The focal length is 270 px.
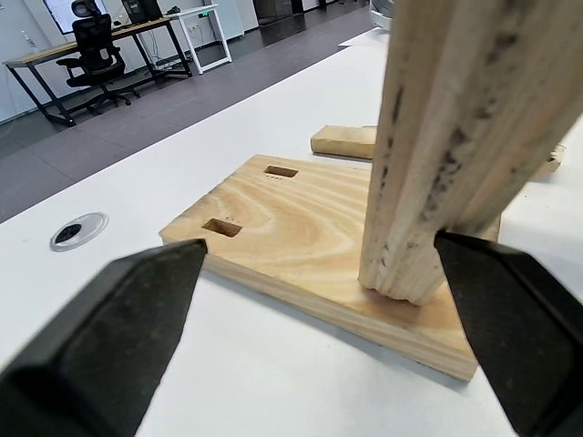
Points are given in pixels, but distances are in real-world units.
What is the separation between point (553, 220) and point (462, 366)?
0.166 meters

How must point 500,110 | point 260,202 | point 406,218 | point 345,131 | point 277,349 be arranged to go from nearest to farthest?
point 500,110 → point 406,218 → point 277,349 → point 260,202 → point 345,131

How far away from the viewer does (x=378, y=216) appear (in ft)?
0.354

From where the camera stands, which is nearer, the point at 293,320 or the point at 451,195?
the point at 451,195

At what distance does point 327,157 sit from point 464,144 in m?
0.285

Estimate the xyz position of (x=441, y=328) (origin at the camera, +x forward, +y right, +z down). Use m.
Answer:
(0.142, 0.071, 0.049)

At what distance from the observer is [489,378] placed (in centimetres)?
7.2

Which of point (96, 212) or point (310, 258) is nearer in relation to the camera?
point (310, 258)

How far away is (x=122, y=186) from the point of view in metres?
0.363

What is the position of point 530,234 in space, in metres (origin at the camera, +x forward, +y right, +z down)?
(0.216, 0.178, 0.001)

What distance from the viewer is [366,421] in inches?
5.53

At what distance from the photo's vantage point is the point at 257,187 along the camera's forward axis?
26.1 cm

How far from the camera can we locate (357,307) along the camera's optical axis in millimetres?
159

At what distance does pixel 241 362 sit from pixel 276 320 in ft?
0.109

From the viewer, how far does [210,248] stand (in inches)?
8.26

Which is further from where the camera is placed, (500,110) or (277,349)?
(277,349)

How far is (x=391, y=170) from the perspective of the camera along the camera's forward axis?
0.089 metres

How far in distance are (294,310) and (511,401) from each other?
13.7cm

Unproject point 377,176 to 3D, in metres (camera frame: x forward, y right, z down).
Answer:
(0.095, 0.026, -0.020)

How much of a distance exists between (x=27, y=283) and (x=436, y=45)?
353 mm

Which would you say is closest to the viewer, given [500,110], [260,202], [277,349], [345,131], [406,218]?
[500,110]

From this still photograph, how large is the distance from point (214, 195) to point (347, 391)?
0.196 metres

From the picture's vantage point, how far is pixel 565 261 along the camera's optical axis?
0.194 metres
